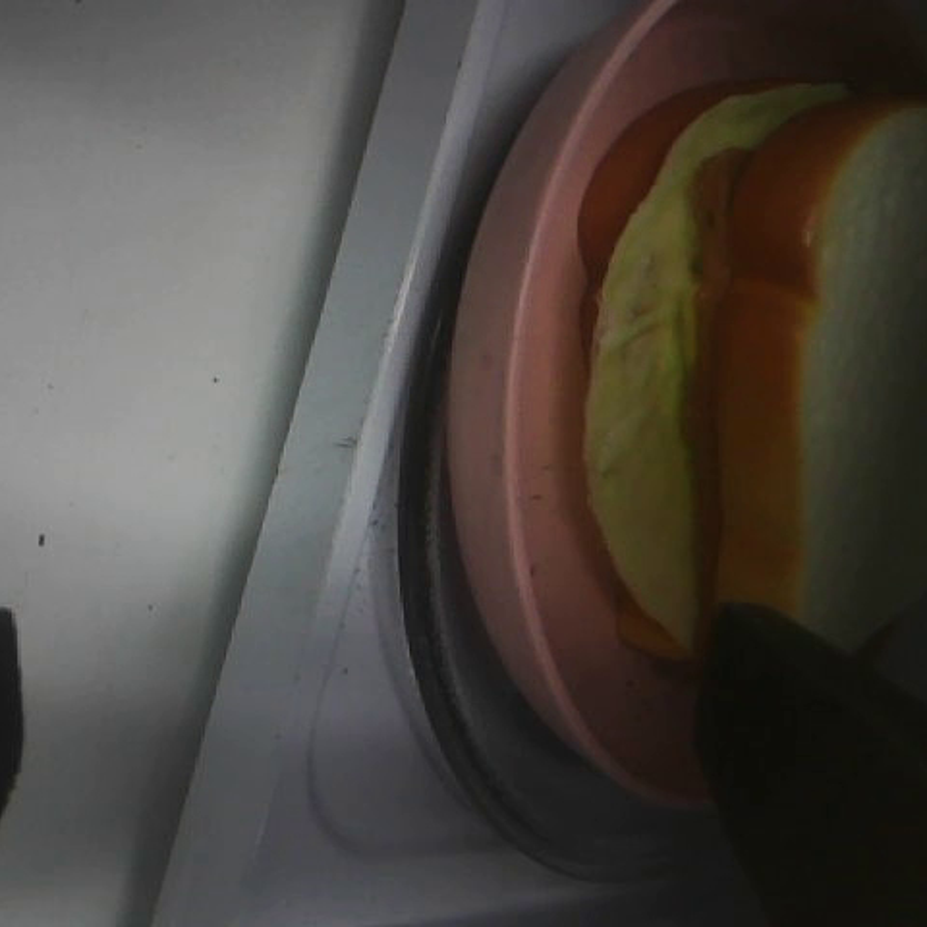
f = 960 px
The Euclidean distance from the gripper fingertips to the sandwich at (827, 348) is 0.149 m.
